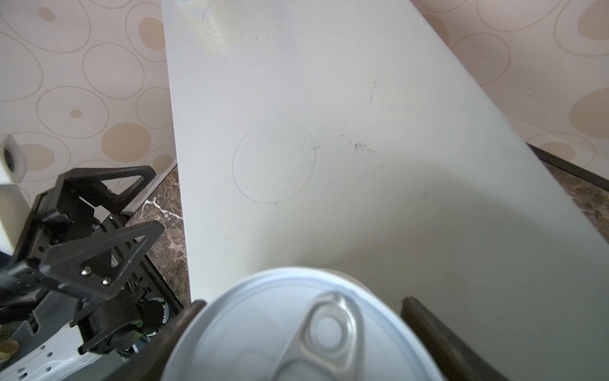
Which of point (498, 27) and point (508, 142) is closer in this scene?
point (508, 142)

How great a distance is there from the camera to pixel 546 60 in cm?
35.7

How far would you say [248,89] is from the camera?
0.556 feet

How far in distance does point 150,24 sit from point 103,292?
511 millimetres

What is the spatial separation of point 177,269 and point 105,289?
1.144 ft

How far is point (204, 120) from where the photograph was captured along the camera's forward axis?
0.552 ft

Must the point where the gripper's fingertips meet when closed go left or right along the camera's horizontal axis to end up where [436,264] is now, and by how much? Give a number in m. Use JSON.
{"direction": "right", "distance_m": 0.068}

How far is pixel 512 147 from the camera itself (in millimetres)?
117

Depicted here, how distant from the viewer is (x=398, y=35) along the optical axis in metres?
0.156

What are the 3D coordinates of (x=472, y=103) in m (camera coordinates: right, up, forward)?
(0.102, 0.048, 0.129)

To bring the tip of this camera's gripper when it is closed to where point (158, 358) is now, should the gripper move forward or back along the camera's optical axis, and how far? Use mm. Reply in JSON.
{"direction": "back", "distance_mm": 29}

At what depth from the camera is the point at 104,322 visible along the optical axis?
0.348 meters

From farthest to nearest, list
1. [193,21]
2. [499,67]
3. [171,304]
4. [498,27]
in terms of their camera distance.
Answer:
[171,304] → [499,67] → [498,27] → [193,21]

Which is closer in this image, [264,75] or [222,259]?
[222,259]

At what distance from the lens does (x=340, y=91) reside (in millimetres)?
152

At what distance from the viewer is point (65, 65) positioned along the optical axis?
391 mm

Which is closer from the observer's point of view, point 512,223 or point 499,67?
point 512,223

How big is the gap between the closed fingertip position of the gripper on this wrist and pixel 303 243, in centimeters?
3.5

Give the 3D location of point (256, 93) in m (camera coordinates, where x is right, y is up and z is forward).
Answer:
(-0.038, 0.069, 0.167)

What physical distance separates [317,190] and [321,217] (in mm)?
16

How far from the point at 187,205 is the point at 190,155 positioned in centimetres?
3.7

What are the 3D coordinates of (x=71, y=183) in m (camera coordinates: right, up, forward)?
(-0.259, 0.004, 0.236)

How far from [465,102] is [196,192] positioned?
0.600ft

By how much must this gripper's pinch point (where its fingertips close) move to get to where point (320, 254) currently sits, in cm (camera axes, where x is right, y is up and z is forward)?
(1.0, 1.5, 2.5)

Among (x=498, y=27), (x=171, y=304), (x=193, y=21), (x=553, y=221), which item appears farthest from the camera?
(x=171, y=304)

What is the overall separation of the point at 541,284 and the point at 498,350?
35 mm

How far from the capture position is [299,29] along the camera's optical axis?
7.05 inches
